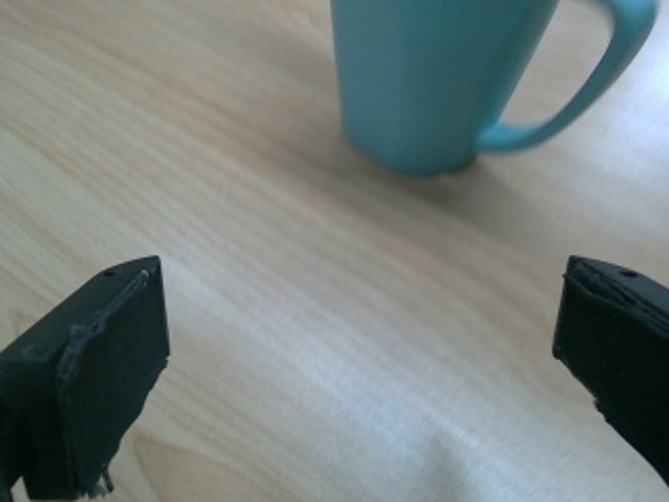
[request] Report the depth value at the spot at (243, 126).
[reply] 0.228 m
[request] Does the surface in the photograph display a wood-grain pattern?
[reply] Yes, the surface displays a visible wood-grain pattern.
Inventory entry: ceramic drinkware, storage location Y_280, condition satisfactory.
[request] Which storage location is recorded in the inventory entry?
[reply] Storage location Y_280.
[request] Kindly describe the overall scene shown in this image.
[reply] The image shows a light wood-grain surface with a blue-green mug near the top, its handle extending to the right and its rim out of view. Two dark gripper fingers enter from the lower left and right edges, with nothing held between them.
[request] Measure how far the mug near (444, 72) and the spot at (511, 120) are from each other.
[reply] 0.079 m
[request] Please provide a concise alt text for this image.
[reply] A teal mug stands on a light wood-grain surface beyond the two dark fingers of an open gripper.
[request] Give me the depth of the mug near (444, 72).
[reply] 0.170 m
